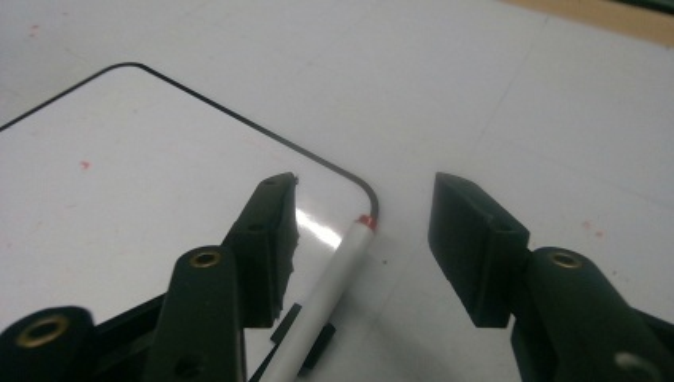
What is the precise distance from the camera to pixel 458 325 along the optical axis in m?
0.13

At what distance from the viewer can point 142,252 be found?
149mm

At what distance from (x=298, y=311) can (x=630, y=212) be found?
0.16 metres

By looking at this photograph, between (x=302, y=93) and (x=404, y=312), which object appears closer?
(x=404, y=312)

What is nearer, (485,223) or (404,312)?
(485,223)

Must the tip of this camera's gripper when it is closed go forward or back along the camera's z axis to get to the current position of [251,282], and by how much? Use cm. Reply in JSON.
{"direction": "back", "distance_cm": 3.7}

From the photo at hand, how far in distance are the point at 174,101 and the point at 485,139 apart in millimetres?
184

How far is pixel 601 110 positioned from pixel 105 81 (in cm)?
30.8

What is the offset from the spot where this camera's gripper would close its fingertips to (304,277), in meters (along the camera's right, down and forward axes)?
(-0.022, 0.029, 0.031)

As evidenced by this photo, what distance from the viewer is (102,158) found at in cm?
18.1

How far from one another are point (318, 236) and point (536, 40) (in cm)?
22.2

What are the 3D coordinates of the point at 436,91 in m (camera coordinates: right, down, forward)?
(0.063, -0.062, 0.217)

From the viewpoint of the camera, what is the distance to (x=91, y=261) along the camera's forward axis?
0.15m

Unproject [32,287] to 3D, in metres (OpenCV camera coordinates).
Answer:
(-0.124, 0.039, 0.140)

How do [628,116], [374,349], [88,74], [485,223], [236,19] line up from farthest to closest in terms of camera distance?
1. [236,19]
2. [88,74]
3. [628,116]
4. [374,349]
5. [485,223]

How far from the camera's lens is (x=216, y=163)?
17.9cm

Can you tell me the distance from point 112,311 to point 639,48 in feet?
1.16

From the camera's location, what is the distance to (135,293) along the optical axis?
13.9 centimetres

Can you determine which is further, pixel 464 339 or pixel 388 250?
pixel 388 250

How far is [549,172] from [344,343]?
0.14 meters

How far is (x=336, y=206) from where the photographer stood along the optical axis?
6.44 inches

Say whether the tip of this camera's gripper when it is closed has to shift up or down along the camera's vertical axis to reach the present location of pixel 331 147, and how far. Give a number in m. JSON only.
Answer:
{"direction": "up", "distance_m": 0.030}

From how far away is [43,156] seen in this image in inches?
7.16

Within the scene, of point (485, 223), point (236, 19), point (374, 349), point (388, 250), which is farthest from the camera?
point (236, 19)

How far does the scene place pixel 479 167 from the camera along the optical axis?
0.18 meters

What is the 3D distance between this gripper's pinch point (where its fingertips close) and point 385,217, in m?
0.05

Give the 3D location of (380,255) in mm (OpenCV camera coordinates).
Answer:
(19, 28, 152)
